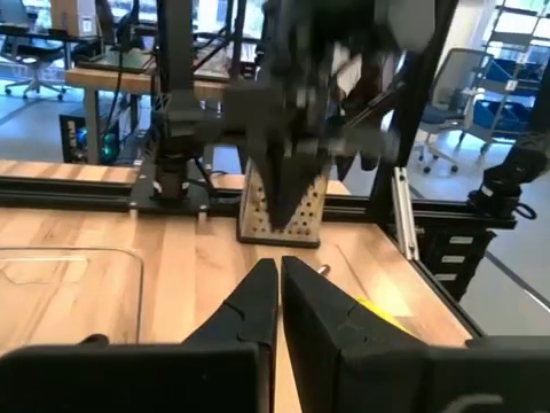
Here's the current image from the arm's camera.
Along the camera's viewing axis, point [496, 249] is 2498 mm out.
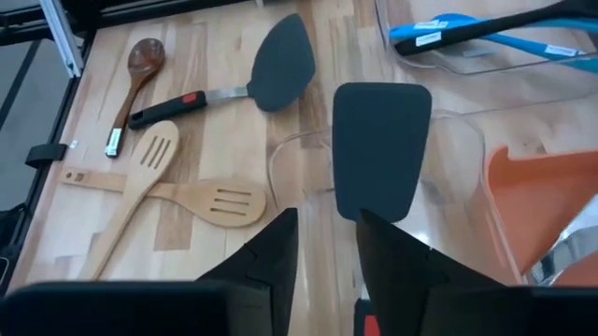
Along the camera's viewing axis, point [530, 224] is 291 mm out.
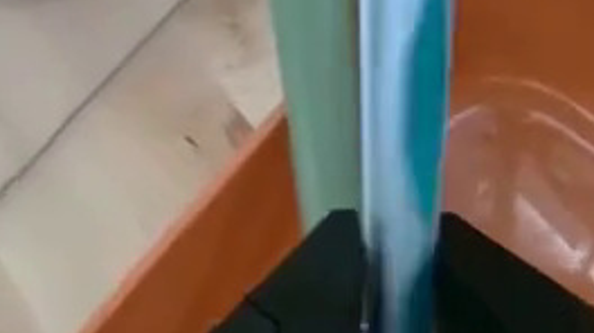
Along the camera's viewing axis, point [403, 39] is 78 mm out.
